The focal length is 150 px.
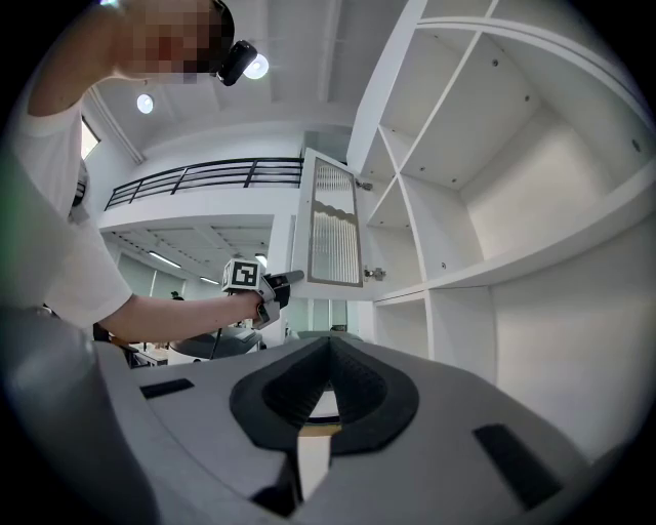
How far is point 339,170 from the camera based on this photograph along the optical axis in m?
0.70

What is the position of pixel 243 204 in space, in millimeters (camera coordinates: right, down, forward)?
(-1122, -734, 1792)

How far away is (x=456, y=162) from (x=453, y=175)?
51mm

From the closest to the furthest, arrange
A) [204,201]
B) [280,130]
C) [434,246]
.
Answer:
[434,246] → [204,201] → [280,130]

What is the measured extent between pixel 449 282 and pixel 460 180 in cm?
37.5

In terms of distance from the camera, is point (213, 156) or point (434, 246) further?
point (213, 156)

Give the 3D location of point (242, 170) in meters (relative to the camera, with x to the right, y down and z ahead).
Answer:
(-1.489, -1.539, 2.209)

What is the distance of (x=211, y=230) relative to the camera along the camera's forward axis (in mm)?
2339

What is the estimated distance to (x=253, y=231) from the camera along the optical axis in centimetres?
259.9

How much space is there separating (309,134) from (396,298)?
410.1cm

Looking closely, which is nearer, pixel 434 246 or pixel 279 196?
pixel 434 246

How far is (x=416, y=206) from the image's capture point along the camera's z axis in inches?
13.52

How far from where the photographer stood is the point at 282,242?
5.577 ft

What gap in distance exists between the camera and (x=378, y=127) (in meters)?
0.49

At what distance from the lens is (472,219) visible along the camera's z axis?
36.9 centimetres

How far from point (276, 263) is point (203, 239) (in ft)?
7.68

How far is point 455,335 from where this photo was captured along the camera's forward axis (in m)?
0.25

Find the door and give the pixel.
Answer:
(335, 220)
